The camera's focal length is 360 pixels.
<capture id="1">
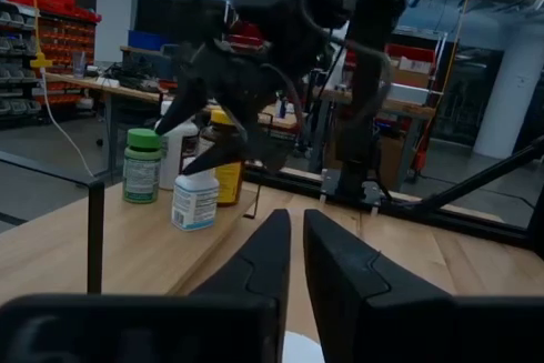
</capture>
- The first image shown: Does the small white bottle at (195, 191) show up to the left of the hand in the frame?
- yes
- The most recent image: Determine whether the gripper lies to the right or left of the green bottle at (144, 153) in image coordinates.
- right
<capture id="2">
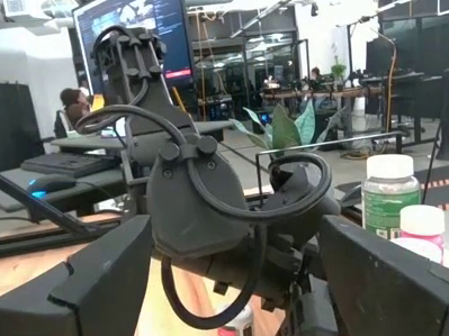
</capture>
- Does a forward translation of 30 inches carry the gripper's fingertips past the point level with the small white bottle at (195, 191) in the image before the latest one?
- yes
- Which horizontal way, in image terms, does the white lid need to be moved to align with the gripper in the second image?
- left
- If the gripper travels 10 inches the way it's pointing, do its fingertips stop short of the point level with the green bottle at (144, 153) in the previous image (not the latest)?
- yes
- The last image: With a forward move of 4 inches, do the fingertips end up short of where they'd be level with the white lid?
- yes
